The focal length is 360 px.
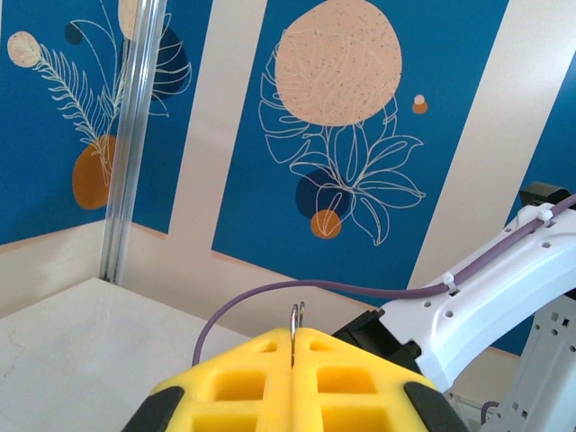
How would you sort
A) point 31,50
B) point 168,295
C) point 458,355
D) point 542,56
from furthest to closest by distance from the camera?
1. point 168,295
2. point 542,56
3. point 31,50
4. point 458,355

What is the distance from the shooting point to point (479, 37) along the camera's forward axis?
604 millimetres

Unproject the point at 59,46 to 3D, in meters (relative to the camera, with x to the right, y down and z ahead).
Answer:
(-0.371, -0.275, 0.569)

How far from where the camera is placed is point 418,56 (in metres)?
0.631

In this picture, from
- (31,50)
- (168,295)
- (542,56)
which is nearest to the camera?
(31,50)

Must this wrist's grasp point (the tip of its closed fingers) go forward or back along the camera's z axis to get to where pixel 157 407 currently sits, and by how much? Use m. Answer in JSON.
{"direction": "back", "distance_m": 0.035}

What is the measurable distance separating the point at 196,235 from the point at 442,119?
55.4cm

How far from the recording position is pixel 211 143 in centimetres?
74.9

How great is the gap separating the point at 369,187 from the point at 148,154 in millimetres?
489

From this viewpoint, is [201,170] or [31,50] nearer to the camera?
[31,50]

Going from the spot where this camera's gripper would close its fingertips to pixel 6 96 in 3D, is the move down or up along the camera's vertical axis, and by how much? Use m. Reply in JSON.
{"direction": "up", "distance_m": 0.209}

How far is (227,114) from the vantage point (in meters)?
0.732

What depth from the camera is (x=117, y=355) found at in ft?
1.902

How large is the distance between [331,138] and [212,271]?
39.0 cm

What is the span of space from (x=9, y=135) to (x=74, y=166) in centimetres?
14.1

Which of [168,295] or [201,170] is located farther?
[168,295]

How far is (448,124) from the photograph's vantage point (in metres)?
0.637

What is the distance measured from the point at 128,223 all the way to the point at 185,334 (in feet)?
1.017

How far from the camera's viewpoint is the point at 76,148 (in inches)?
26.00

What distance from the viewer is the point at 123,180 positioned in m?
0.787

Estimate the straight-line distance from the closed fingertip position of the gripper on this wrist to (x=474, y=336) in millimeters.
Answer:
221

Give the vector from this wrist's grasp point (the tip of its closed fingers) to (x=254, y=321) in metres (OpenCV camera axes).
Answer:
(-0.078, 0.203, 0.697)

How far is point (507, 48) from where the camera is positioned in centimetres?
59.7

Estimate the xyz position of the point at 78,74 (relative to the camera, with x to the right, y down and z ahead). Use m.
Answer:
(-0.371, -0.249, 0.619)

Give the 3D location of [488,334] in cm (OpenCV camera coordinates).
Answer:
(15.0, 8.9, 26.3)

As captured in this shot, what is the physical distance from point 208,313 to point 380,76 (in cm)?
62.1
